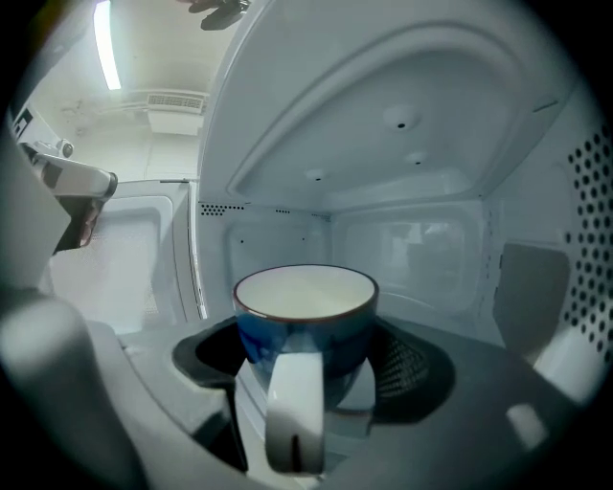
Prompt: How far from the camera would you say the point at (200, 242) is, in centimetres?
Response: 18.1

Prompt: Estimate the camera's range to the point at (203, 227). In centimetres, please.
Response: 18.3

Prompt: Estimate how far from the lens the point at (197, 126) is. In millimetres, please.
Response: 1768

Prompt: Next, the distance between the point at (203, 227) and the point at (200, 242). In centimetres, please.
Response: 2.3

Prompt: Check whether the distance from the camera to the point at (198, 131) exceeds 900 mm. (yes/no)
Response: Yes.

